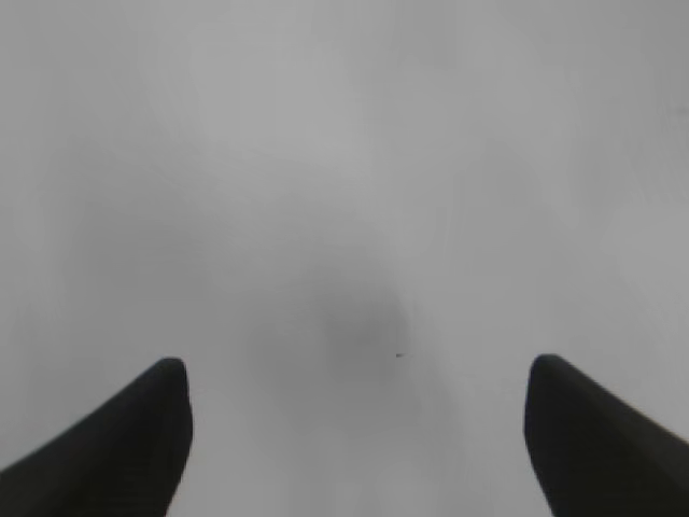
Camera-to-spot at pixel x=186, y=110 range, in cm? Just the number.

26.6

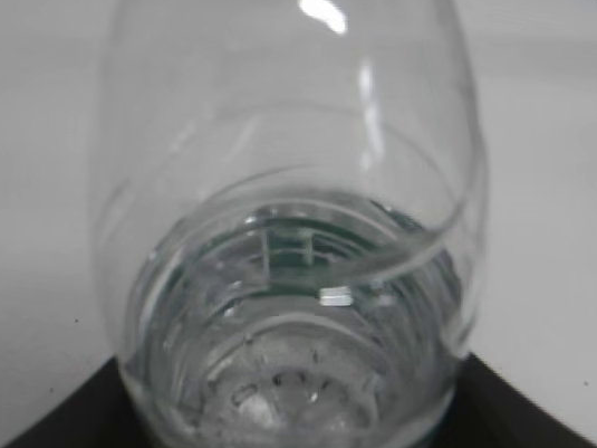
Camera-to-spot at pixel x=338, y=122 range, in cm? Just the number.

29.5

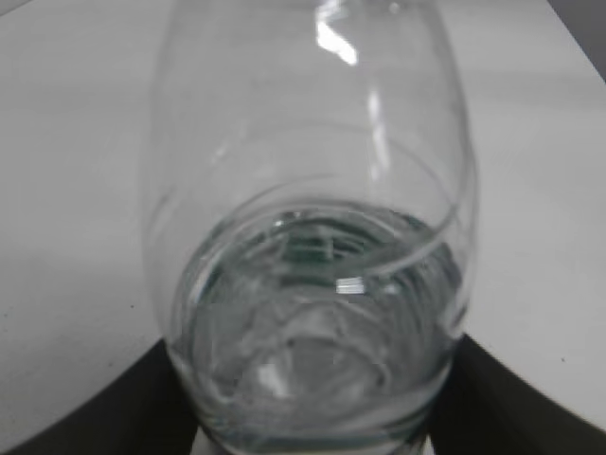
Camera-to-spot at pixel x=510, y=14 range, in cm? Just the number.

46.4

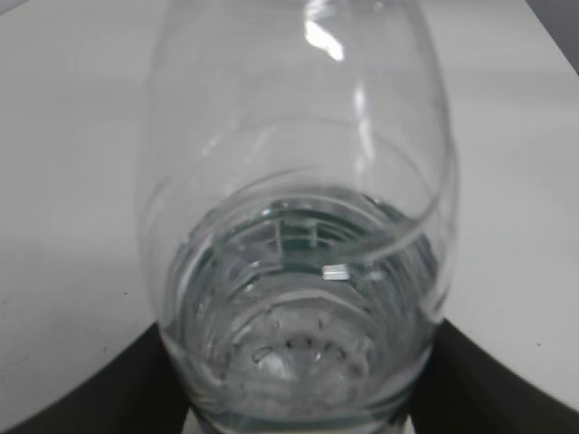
Camera-to-spot at pixel x=494, y=156 range, in cm? Just the number.

27.3

